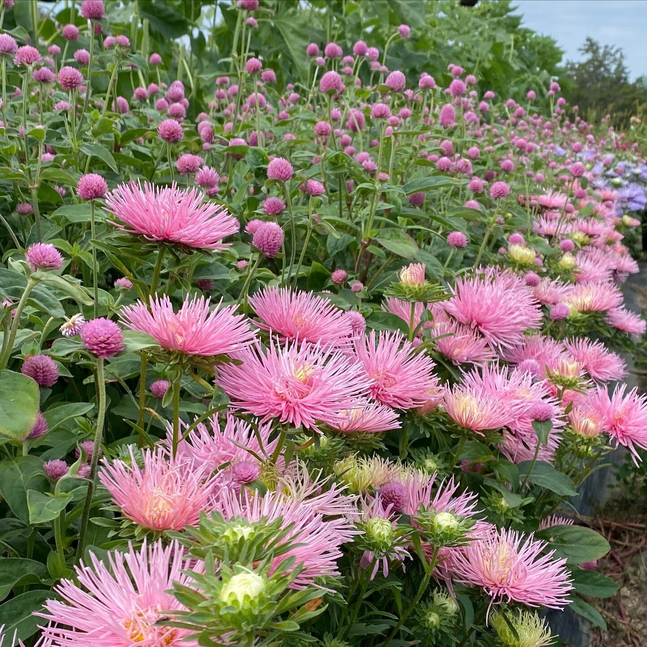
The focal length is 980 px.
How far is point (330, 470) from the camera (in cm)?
64.9
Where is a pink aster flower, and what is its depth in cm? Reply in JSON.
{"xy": [294, 383], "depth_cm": 57.3}
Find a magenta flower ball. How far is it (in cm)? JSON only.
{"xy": [102, 337], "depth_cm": 51.1}
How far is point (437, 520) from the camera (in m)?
0.605
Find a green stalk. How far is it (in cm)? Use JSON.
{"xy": [94, 458], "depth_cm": 54.0}
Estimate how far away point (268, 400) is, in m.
0.575
